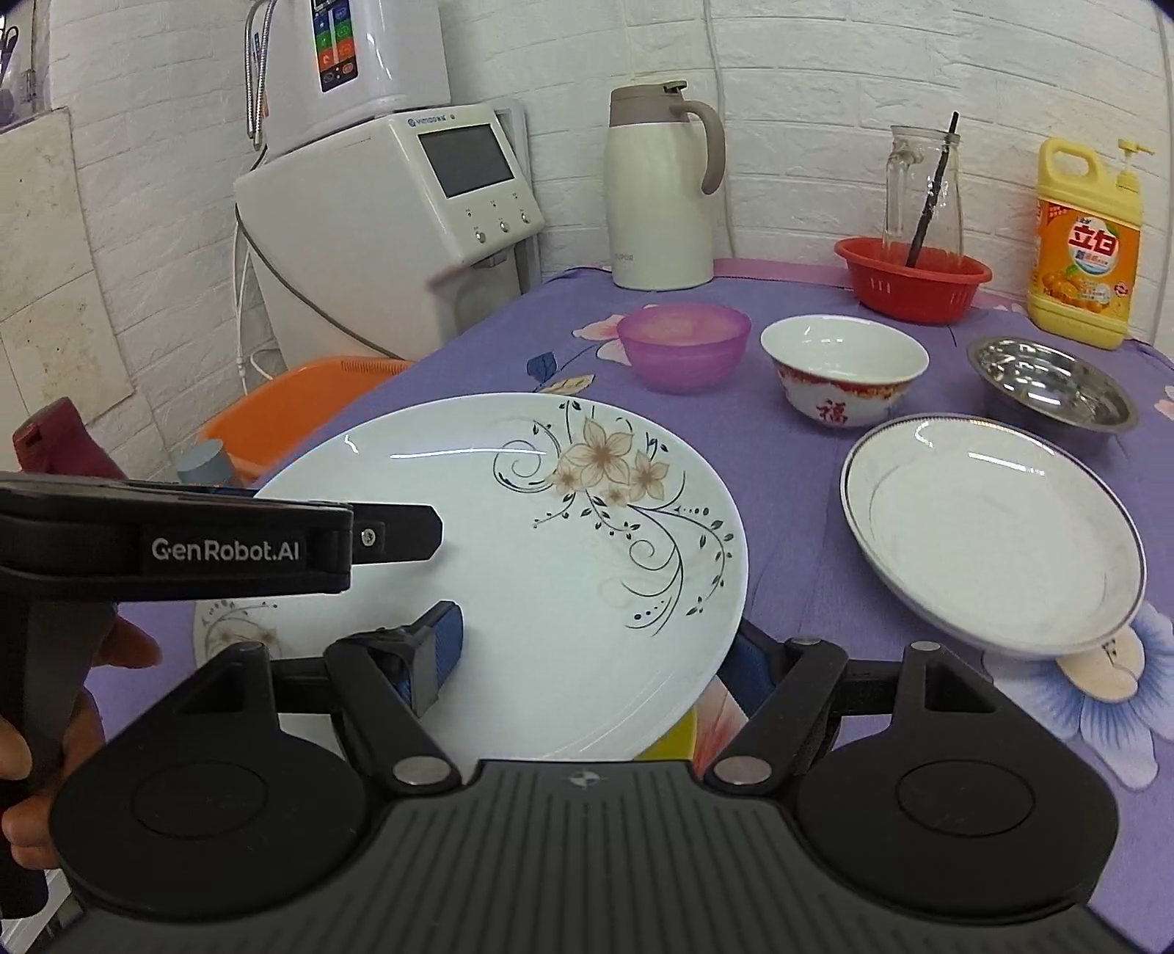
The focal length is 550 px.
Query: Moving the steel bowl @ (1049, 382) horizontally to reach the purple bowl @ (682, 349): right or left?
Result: left
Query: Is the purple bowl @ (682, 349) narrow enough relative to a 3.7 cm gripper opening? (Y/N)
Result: N
